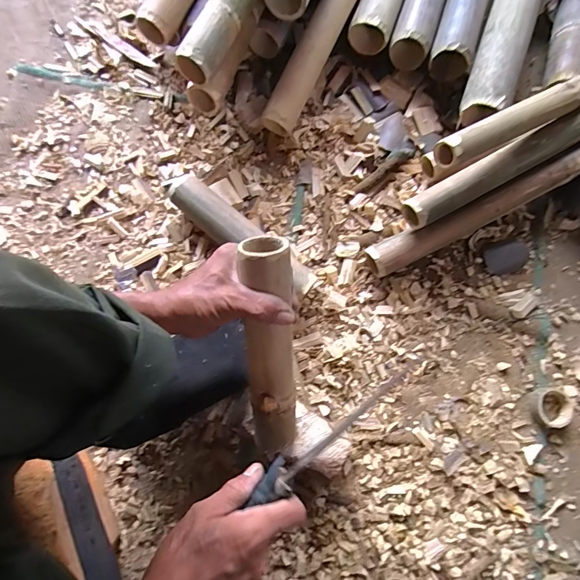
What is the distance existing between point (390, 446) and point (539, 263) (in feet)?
1.21

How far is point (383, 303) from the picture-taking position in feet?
1.92

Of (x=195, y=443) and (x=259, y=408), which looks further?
(x=195, y=443)

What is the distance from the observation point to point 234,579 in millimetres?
315

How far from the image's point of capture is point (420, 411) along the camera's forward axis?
557mm

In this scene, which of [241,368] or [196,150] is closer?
[241,368]

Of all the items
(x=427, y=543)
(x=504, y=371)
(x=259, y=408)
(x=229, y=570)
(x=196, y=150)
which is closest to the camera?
(x=229, y=570)

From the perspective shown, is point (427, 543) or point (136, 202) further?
point (136, 202)

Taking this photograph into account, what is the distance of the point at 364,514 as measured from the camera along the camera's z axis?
0.53 metres

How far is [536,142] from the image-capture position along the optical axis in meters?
0.54

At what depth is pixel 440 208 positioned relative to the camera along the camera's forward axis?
52.9 cm

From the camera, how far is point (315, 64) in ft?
1.95

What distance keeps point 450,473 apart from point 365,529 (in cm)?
14.0

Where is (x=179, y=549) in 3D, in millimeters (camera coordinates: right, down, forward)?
(-90, 211, 312)

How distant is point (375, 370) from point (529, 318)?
0.805 feet

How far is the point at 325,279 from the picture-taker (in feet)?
1.93

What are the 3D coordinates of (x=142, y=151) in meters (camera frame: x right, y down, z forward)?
(-0.243, -0.228, 0.631)

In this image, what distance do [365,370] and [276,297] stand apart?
25.5cm

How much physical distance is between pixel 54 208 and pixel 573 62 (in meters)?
0.85

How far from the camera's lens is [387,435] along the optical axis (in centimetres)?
54.9

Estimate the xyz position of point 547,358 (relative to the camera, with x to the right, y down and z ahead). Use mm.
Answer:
(386, 102, 575)

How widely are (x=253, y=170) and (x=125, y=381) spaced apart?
0.45m

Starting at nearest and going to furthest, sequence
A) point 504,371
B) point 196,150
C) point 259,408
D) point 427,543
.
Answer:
point 259,408
point 427,543
point 504,371
point 196,150
